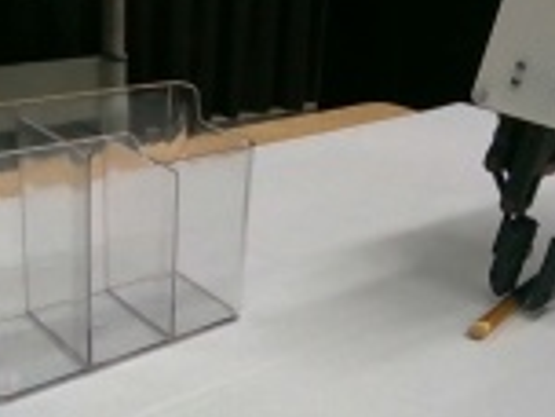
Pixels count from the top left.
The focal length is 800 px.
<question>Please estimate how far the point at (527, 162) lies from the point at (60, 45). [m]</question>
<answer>about 1.956 m</answer>
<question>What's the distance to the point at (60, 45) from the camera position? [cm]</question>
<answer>about 216.3 cm</answer>
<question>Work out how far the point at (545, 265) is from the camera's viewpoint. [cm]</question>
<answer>about 39.8 cm</answer>
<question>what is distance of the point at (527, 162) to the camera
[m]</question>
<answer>about 0.397 m</answer>
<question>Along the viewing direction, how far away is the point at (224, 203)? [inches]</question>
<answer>about 13.7 in</answer>
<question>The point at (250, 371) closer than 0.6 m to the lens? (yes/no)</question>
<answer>yes</answer>
